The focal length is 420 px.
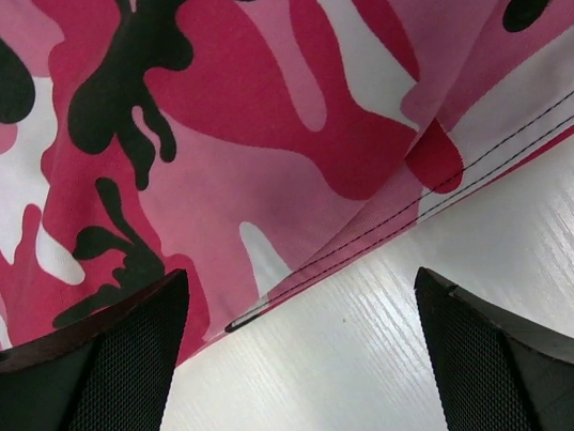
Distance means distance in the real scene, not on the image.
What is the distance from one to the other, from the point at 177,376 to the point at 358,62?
180mm

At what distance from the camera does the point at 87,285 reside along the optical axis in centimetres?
21.6

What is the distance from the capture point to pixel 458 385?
0.107 m

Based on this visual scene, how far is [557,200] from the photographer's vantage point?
13.3 centimetres

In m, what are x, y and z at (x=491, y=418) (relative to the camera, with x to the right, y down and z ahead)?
(0.045, 0.044, 0.088)

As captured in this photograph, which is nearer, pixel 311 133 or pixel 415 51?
pixel 415 51

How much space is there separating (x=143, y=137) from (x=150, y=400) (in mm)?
112

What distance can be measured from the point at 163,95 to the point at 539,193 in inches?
5.79

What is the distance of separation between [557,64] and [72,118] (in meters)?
0.188

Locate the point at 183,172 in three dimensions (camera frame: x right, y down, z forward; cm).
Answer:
(-4.4, -1.8, 18.0)

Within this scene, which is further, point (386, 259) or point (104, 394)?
point (386, 259)

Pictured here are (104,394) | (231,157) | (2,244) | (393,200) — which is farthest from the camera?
(2,244)

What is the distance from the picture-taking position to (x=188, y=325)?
0.665 ft

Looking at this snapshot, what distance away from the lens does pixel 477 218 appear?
143mm

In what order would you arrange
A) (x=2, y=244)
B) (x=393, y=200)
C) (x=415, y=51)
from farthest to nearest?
(x=2, y=244)
(x=393, y=200)
(x=415, y=51)

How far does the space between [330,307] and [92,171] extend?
12.3 cm

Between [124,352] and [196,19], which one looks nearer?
[124,352]

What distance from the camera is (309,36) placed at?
141mm

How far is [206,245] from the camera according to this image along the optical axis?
18.4cm

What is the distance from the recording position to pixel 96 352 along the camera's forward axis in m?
0.086

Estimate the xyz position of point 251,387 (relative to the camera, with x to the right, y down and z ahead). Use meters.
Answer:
(-0.017, 0.084, 0.203)

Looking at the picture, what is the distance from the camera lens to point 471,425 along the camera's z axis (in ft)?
0.324

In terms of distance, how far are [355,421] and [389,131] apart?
130 millimetres
